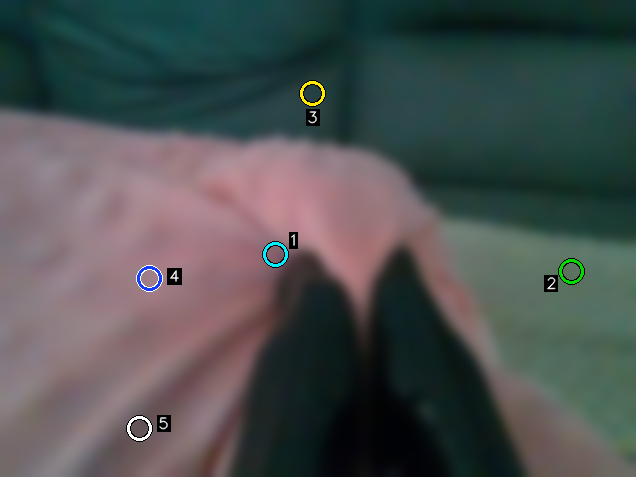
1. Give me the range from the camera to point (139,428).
72 mm.
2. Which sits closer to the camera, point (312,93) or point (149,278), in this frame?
Point (149,278).
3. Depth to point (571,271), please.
387 mm.
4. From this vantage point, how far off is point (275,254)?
102 mm.
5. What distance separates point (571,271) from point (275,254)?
385 mm.
